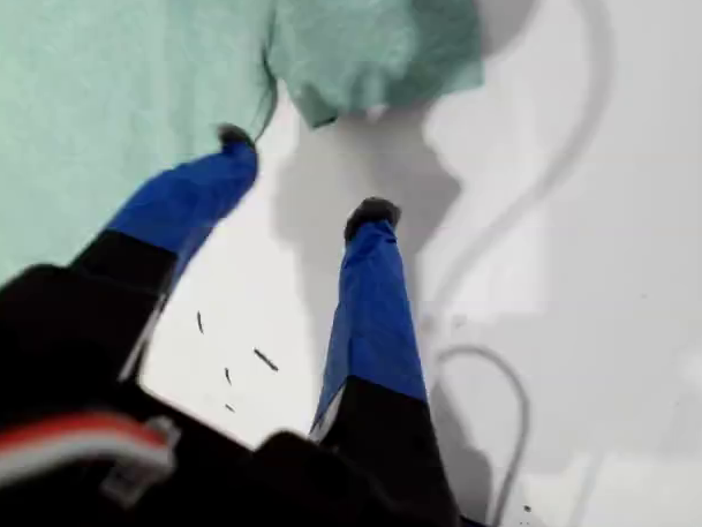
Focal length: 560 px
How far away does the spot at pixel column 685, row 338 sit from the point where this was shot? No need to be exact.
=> 226 millimeters
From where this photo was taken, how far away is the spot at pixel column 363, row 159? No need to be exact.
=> 258 millimeters
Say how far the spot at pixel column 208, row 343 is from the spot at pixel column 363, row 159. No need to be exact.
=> 158 millimeters
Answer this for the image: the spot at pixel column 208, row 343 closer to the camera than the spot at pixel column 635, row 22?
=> nope
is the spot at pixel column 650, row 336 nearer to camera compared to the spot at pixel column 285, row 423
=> yep
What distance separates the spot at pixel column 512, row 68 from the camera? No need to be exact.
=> 213 millimeters
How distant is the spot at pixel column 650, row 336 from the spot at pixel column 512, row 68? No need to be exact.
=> 121 millimeters
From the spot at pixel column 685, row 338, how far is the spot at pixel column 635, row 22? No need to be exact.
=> 122 millimeters
